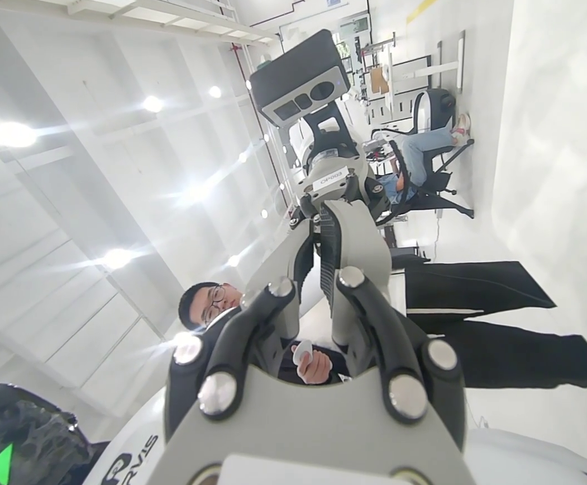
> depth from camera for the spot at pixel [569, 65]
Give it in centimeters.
In this image, the depth of the spot at pixel [569, 65] is roughly 23.1 cm.
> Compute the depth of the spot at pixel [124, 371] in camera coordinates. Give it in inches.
Looking through the camera, the spot at pixel [124, 371] is about 179.9 in away.
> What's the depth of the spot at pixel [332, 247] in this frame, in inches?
Along the camera's viewing axis, the spot at pixel [332, 247] is 4.5 in out.
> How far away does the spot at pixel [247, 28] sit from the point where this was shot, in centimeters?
The range from the camera to the spot at pixel [247, 28] is 574.9 cm.
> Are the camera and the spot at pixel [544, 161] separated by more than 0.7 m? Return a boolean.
false
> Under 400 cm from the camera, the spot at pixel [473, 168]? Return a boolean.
true
